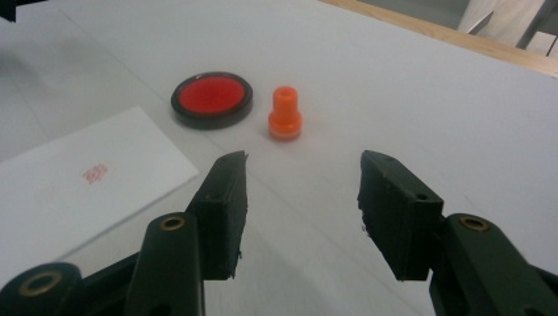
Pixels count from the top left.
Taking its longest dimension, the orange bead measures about 4.0 cm.
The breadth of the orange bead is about 2.2 cm.
